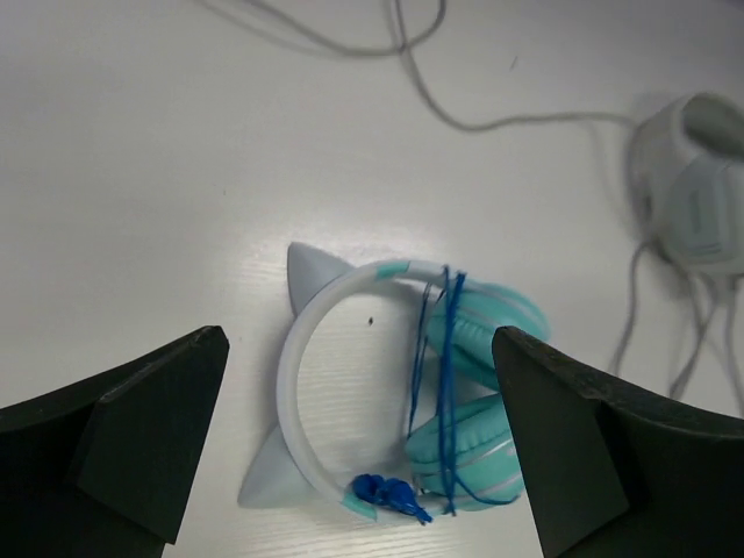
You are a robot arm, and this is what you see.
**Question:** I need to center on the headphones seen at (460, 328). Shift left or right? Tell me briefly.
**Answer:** Right, as far as I can tell.

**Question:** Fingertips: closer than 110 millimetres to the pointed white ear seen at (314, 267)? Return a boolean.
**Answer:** False

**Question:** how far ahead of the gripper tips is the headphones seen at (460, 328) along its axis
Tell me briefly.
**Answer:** I'd say 79 millimetres.

